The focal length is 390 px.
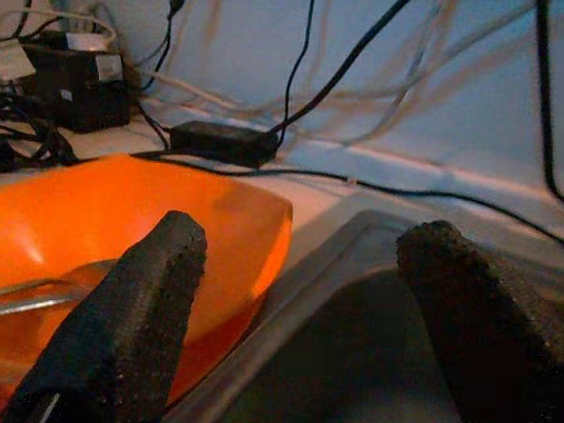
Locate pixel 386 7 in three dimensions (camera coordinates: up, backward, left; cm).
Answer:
(18.6, -34.2, -9.5)

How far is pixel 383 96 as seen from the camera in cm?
38.3

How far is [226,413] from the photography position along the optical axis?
7.72 inches

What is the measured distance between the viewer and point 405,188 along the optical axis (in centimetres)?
40.4

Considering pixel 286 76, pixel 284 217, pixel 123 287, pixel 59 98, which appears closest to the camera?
pixel 123 287

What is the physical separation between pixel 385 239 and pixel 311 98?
185mm

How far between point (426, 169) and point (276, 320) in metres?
0.239

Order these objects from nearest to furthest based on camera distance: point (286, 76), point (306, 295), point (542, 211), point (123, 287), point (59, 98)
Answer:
point (123, 287) → point (306, 295) → point (542, 211) → point (286, 76) → point (59, 98)

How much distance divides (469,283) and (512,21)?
310 mm

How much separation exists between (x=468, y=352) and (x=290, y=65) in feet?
1.316

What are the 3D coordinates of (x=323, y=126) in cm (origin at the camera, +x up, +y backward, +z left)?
(9.9, -44.1, -4.7)

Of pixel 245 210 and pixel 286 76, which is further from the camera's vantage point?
pixel 286 76

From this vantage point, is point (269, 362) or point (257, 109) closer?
point (269, 362)

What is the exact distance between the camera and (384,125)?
1.314 ft

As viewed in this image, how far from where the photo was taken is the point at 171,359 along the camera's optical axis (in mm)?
75

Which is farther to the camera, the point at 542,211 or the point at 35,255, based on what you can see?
the point at 542,211

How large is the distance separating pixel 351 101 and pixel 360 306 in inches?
8.59

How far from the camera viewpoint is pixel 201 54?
507mm

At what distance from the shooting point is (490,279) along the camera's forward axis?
0.073 metres

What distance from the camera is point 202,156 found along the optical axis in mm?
471

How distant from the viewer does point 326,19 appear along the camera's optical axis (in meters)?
0.380

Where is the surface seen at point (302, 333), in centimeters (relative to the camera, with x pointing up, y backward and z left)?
(-8.1, -25.4, -1.3)

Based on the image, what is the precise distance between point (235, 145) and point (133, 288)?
16.02 inches
